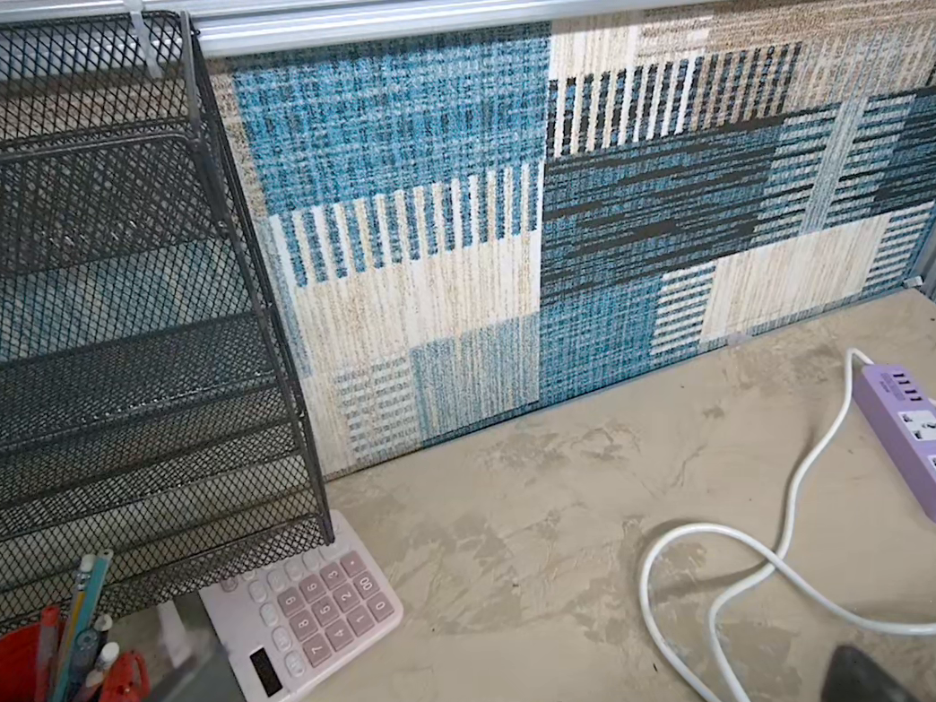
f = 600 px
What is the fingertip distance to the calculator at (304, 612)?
41.6 cm
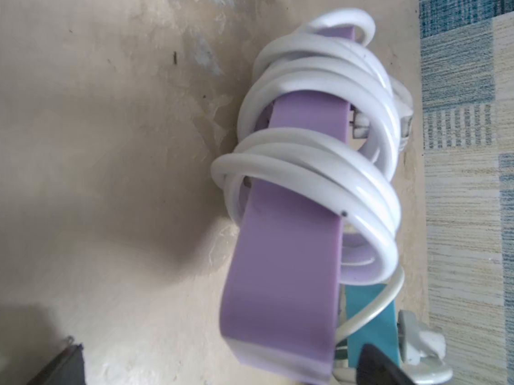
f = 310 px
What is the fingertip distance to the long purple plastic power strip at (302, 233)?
4.4 cm
